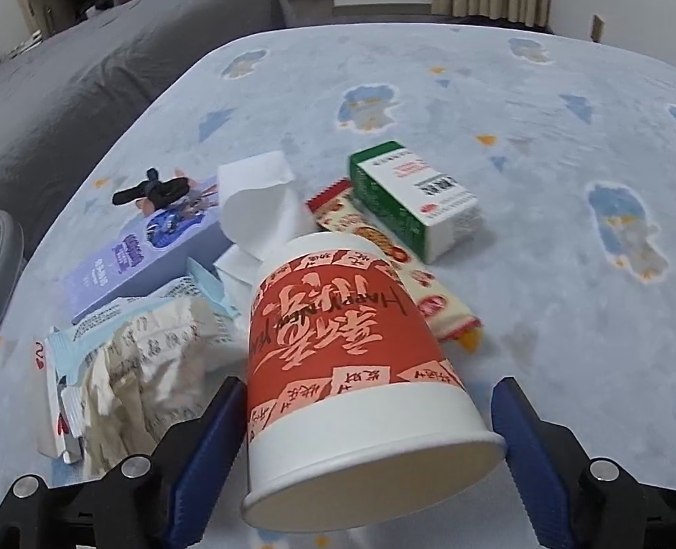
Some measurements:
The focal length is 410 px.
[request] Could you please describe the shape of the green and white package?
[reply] It is a rectangular box with straight edges.
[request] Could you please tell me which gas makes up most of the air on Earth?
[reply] Nitrogen
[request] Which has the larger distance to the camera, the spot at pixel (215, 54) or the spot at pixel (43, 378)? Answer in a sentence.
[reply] From the camera's viewpoint, the farther of the spot at pixel (215, 54) and the spot at pixel (43, 378) is the spot at pixel (215, 54).
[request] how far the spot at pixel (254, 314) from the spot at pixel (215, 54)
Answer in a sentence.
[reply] As the crow flies, the spot at pixel (254, 314) to the spot at pixel (215, 54) is 51.4 cm.
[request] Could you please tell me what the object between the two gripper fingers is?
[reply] It is a red and white paper cup.
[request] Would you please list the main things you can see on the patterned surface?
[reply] Paper cup, purple box, green and white box, snack packet, white tissue, crumpled wrappers
